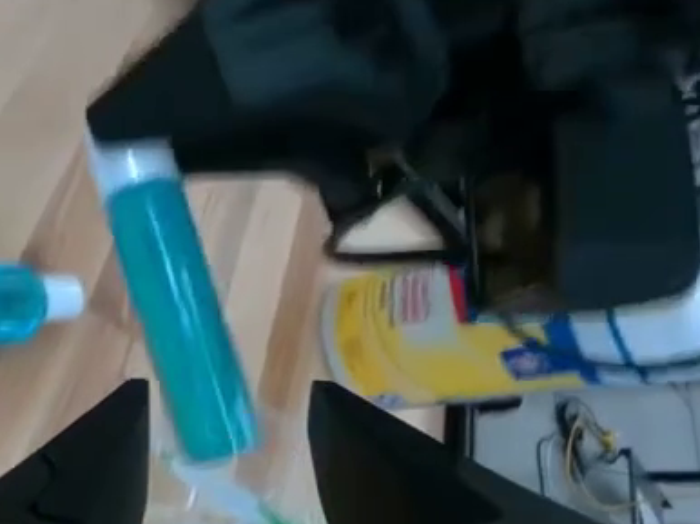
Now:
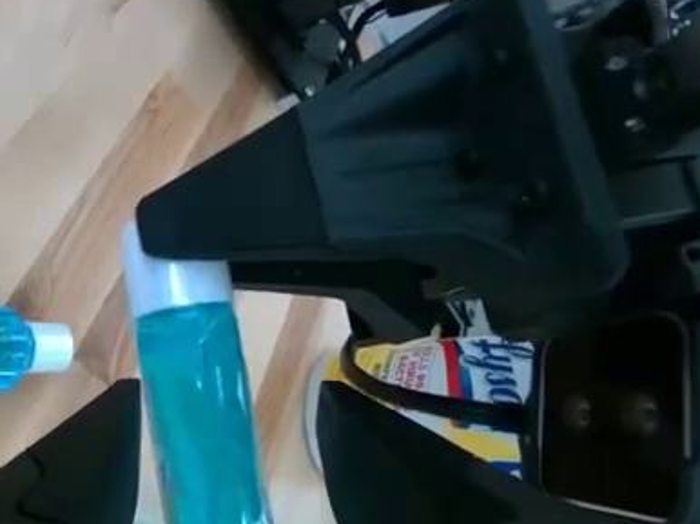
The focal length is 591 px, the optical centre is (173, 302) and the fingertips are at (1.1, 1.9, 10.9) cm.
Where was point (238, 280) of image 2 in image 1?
[187, 166]
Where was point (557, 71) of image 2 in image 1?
out of view
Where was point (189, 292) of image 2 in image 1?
[140, 174]
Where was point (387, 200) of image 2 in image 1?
[274, 67]
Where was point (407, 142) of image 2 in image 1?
[287, 17]
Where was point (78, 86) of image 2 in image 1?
[53, 57]
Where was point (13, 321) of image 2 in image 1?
[25, 277]
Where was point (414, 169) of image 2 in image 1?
[295, 39]
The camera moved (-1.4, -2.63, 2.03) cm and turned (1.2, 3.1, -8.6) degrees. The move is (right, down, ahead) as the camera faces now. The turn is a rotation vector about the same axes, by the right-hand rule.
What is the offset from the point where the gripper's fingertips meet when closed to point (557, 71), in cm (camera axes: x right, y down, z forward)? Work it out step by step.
In image 1: out of view, so can't triangulate
Depth ≈ 9.3 cm
Right of the camera = (x − centre x) × depth ÷ focal length = (557 − 173) × 9.3 ÷ 591 = 6.0 cm
Down from the camera = (y − centre y) × depth ÷ focal length = (71 − 302) × 9.3 ÷ 591 = -3.6 cm
Offset = (right, down, depth) − fingertips = (6.0, -3.6, 9.3) − (1.1, 1.9, 10.9) = (4.9, -5.5, -1.6) cm
Between the fingers? no
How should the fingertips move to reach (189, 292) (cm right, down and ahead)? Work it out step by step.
In image 1: (140, 174)
Lens distortion: small
Without the rotation = (140, 174) rotated by (-1.2, -3.1, 8.6) degrees = (127, 181)
Shift in y = 181 − 292 = -111 px
Pixels from centre = 181 − 302 = -121 px
Depth = (focal length × move down − pixels from centre × move ahead) ÷ shift = (591 × (-2.63) − (-121) × 2.03) ÷ (-111) = (-1554.33 − (-245.63)) ÷ (-111) = -1308.7 ÷ (-111) = 11.8 cm
Right of the camera = (x − centre x) × depth ÷ focal length = (189 − 173) × 11.8 ÷ 591 = 0.3 cm
Down from the camera = (y − centre y) × depth ÷ focal length = (292 − 302) × 11.8 ÷ 591 = -0.2 cm
Offset = (right, down, depth) − fingertips = (0.3, -0.2, 11.8) − (1.1, 1.9, 10.9) = (-0.8, -2.1, 0.9) cm
Between the fingers? maybe
